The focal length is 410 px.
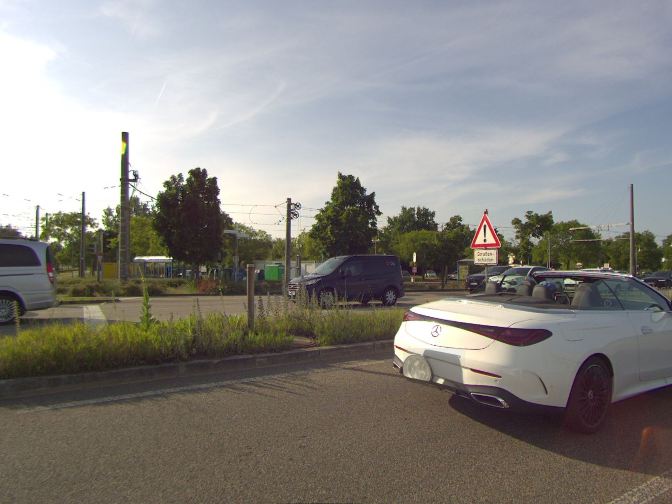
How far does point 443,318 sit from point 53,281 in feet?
32.0

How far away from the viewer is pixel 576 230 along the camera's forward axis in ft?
220

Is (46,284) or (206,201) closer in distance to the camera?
(46,284)

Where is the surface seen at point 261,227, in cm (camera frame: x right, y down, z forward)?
(-1224, -386, 6705)

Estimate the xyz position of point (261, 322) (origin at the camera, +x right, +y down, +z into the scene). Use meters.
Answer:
(-1.16, 1.05, 6.33)

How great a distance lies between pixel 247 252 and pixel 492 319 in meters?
63.3

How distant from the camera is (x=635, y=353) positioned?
4.20m

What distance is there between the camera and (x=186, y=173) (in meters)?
27.5

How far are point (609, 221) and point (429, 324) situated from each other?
61363 millimetres

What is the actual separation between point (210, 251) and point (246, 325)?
963 inches

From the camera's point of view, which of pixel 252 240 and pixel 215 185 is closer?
pixel 215 185

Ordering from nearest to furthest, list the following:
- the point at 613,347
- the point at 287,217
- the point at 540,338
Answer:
the point at 540,338
the point at 613,347
the point at 287,217

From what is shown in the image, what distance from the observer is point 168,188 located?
27.0 metres

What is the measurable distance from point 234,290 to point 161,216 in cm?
771

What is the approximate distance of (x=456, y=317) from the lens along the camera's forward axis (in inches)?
129

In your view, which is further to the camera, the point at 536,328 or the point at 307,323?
the point at 307,323

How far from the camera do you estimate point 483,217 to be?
9.23 meters

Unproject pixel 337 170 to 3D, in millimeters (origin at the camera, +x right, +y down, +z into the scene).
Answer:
(102, -6232, 32833)

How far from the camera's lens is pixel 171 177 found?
27281mm

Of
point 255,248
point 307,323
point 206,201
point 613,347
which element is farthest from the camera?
point 255,248

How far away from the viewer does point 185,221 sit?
2691 centimetres

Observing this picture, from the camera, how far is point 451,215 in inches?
1490

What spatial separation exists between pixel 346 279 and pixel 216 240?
56.9ft
